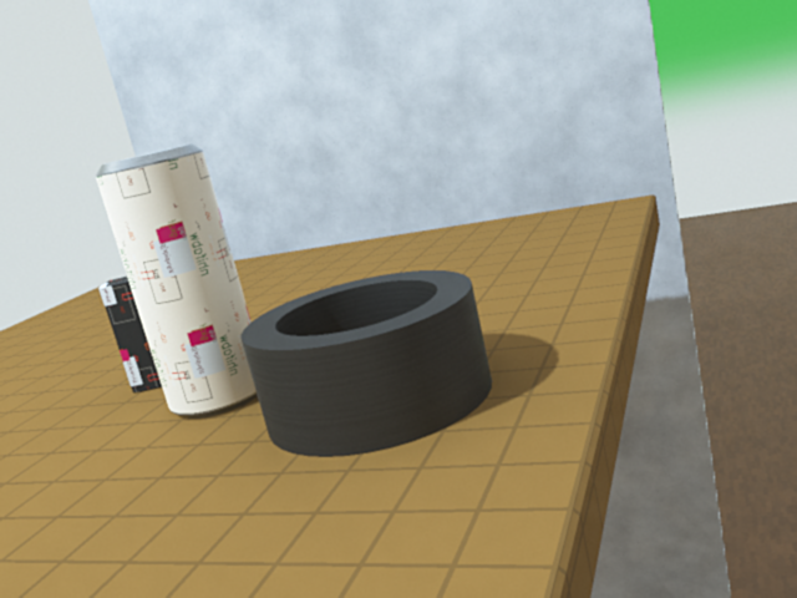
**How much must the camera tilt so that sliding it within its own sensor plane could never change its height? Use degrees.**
76 degrees.

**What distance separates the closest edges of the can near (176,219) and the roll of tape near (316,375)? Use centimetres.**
2.3 centimeters.

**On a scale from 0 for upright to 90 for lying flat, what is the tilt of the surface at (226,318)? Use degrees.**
0 degrees.

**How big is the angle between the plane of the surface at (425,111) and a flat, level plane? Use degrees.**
90 degrees.

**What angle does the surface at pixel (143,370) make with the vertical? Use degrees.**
0 degrees.

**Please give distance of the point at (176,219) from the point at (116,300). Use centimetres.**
10.6 centimeters.

